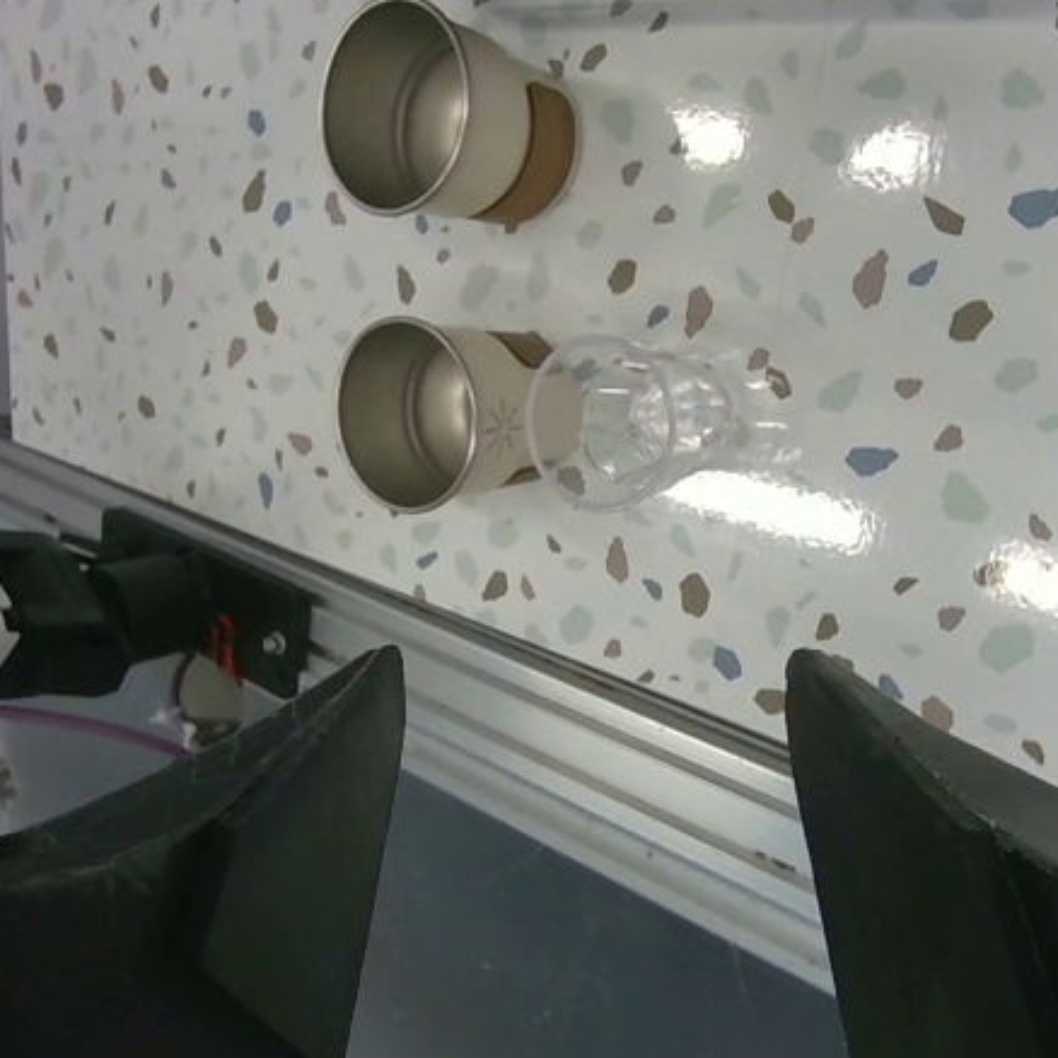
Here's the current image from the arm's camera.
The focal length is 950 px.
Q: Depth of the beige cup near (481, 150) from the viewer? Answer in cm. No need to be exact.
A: The beige cup near (481, 150) lies at roughly 35 centimetres from the camera.
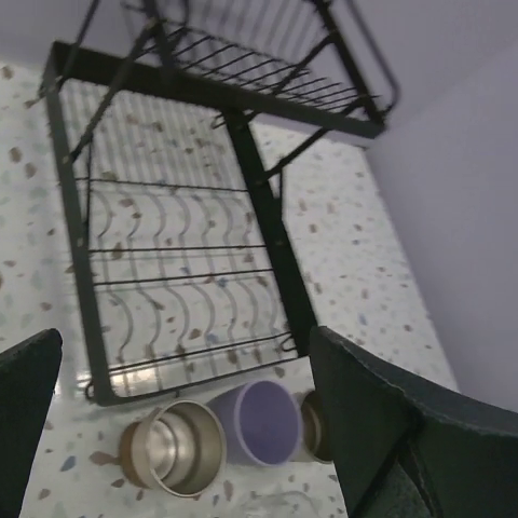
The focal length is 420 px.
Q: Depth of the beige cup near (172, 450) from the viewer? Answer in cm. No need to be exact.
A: The beige cup near (172, 450) lies at roughly 41 centimetres from the camera.
